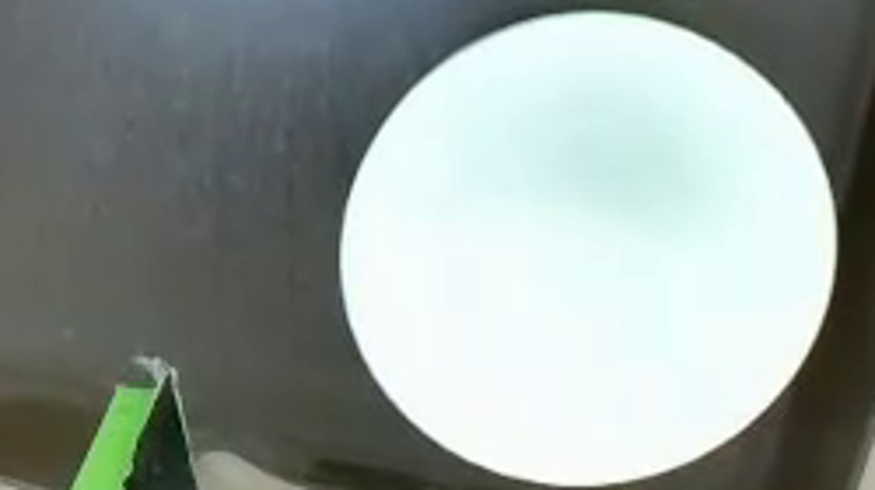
width of the small white bowl @ (589, 215) in scene = 4 inches
